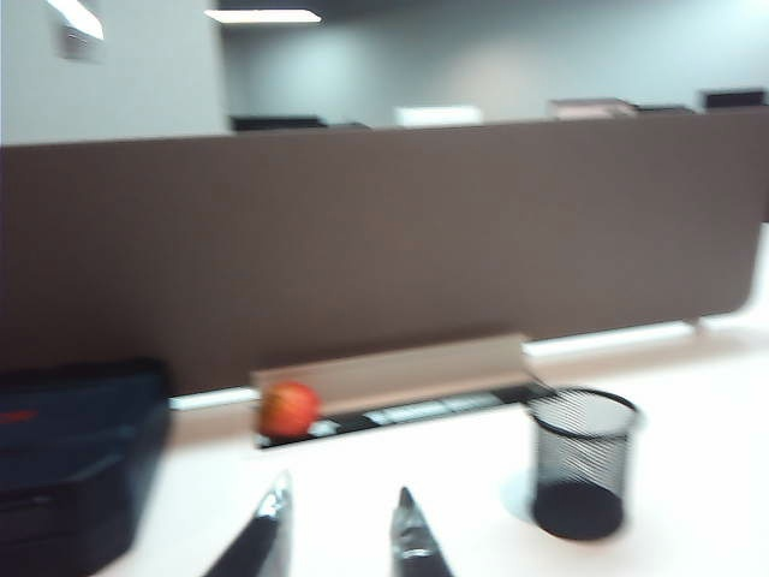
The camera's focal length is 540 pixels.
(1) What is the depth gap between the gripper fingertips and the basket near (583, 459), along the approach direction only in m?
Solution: 0.247 m
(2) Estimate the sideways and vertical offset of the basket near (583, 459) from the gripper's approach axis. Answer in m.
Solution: Right 0.154 m; down 0.244 m
